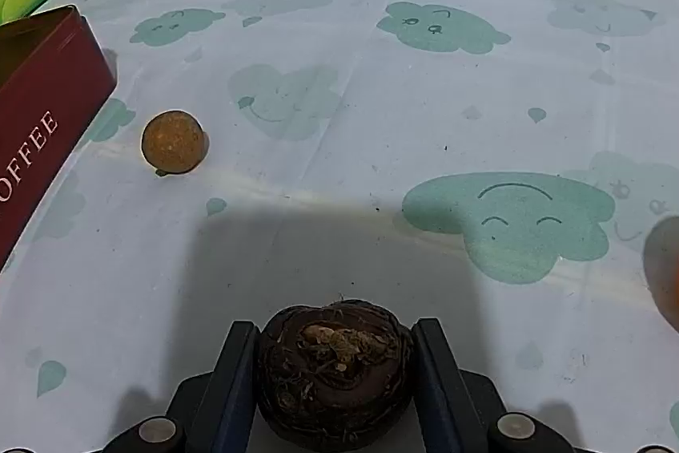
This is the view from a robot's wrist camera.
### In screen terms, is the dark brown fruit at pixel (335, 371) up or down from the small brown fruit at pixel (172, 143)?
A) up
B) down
B

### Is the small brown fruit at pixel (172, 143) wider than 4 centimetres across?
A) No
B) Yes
A

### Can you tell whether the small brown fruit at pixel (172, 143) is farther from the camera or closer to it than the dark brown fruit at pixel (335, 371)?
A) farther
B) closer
A

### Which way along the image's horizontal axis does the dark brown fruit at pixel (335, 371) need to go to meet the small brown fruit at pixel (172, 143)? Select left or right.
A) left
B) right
A

